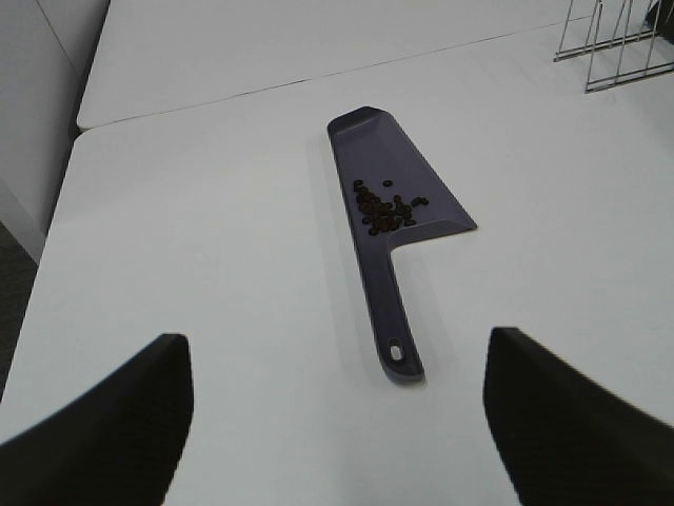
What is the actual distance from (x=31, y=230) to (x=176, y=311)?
0.724 ft

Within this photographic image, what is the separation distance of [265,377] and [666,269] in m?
0.33

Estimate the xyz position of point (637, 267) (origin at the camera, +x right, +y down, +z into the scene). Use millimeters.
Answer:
(244, 30, 423)

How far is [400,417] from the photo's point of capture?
0.37 meters

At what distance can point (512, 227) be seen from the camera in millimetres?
468

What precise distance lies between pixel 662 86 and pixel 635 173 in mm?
146

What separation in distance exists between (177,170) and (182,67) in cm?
22.3

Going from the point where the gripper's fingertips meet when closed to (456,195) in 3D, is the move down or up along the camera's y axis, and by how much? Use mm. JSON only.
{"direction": "up", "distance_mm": 65}

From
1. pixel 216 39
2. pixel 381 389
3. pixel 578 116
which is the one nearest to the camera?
pixel 381 389

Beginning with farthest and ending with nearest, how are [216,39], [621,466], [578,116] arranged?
[216,39]
[578,116]
[621,466]

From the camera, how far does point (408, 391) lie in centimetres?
38.0

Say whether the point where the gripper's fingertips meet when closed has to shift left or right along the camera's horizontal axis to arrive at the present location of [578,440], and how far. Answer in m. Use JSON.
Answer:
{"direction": "right", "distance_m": 0.038}

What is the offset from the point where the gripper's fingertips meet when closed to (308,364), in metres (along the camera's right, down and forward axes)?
(-0.021, 0.073, 0.285)

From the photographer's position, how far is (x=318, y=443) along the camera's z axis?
0.36 meters

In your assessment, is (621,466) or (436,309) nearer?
(621,466)

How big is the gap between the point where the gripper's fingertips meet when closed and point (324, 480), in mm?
264

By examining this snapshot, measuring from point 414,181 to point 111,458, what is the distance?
1.547 feet

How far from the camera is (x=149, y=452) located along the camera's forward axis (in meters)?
0.09

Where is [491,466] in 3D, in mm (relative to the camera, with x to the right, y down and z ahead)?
(101, 153, 340)

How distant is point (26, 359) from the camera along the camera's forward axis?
1.455 feet

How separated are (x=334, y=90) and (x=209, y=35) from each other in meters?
0.26

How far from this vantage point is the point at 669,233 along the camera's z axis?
0.44 metres

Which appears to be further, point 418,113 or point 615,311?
point 418,113

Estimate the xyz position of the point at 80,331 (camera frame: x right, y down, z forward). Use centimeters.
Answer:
(-22.1, 8.8, 45.6)

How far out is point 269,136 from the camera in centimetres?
60.5

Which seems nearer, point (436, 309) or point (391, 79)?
point (436, 309)

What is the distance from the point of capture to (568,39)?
65.1cm
